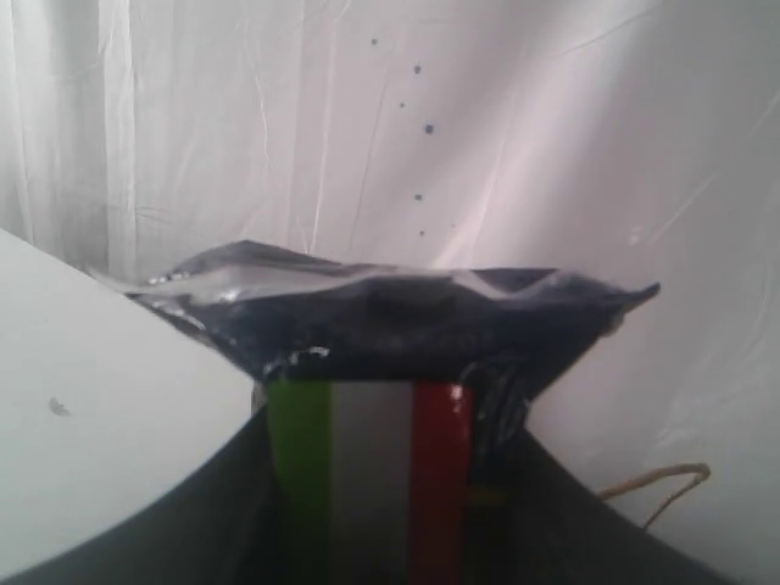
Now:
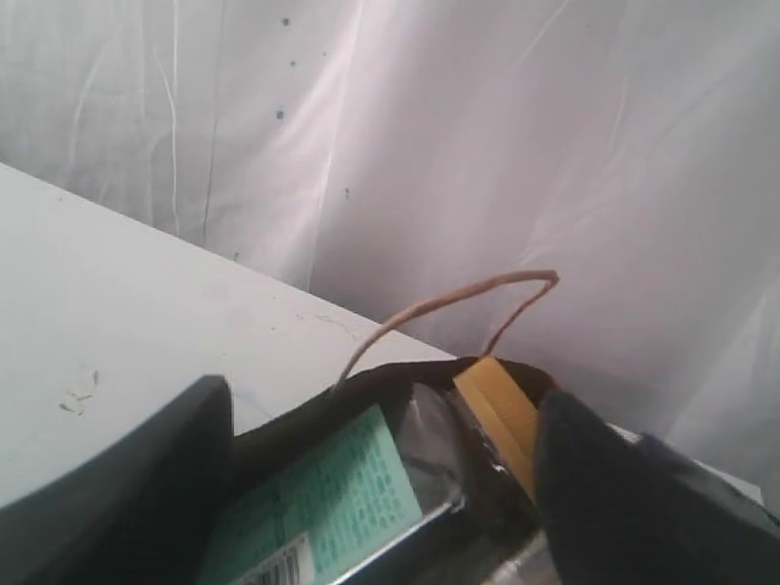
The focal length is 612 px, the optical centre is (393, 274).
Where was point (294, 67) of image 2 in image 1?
[423, 237]
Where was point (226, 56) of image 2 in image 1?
[361, 225]
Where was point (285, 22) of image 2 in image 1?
[419, 198]
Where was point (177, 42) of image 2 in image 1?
[319, 211]
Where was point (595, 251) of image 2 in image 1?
[743, 441]
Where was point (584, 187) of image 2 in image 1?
[728, 370]
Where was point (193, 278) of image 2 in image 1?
hidden
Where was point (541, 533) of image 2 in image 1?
on the gripper
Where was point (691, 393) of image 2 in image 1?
out of view
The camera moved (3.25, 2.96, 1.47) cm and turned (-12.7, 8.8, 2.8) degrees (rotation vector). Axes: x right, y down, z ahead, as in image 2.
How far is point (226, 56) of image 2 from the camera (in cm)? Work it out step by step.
Match in image 1: (361, 225)
Lens distortion: small
Without the rotation = (361, 225) rotated by (12.7, -8.8, -2.8) degrees = (255, 85)
Shift in x = 255 − 226 = 29 px
Pixels from centre = 255 − 393 = -138 px
Depth = (focal length × move right − pixels from centre × move ahead) / shift = (612 × 3.25 − (-138) × 1.47) / 29 = (1989 − (-202.86)) / 29 = 2191.86 / 29 = 75.6 cm
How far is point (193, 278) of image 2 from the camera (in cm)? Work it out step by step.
Match in image 1: hidden, so can't triangulate
Depth by eye ≈ 69.1 cm
